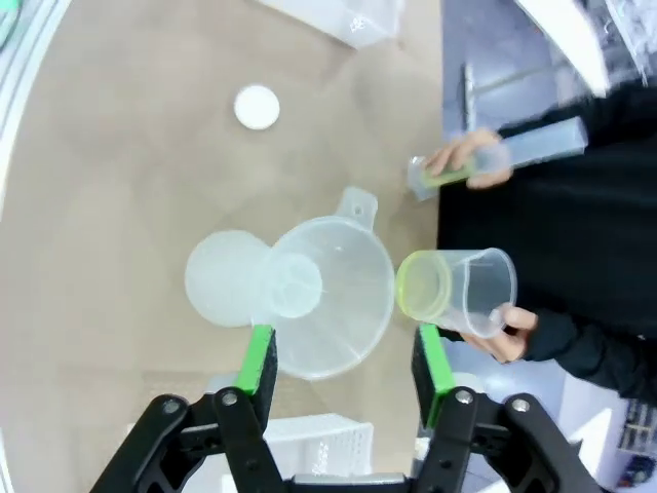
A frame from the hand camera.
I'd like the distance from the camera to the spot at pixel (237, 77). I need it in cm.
41.4 cm.
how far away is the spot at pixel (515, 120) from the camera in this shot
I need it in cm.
229.1 cm.
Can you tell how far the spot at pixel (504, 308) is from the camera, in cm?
39.8 cm.
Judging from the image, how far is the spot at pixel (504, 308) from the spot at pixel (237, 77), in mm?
423 mm.
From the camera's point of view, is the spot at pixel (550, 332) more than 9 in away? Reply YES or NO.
YES.
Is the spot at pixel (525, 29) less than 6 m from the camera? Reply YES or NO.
YES.
